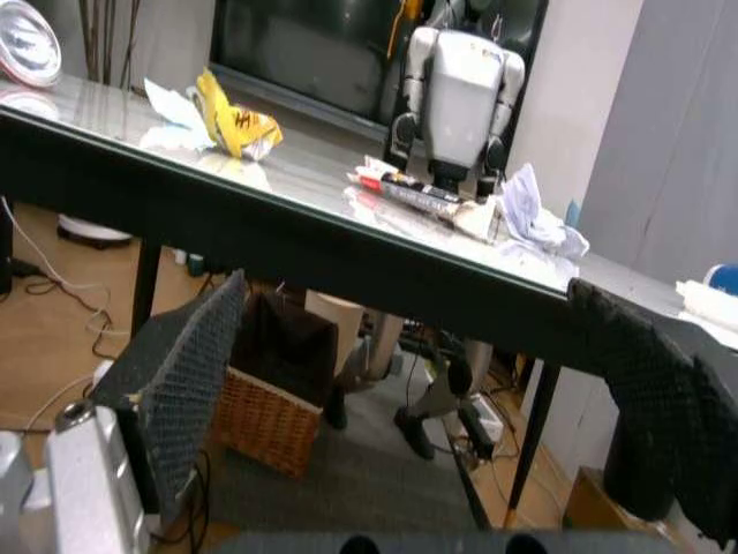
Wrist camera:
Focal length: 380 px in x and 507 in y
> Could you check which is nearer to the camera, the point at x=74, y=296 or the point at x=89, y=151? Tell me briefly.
The point at x=89, y=151 is nearer the lens.
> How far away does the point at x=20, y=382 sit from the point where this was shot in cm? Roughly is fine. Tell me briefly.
The depth is 117 cm.
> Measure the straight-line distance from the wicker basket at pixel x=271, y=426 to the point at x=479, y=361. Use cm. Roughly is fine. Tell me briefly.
Somewhere around 62 cm.
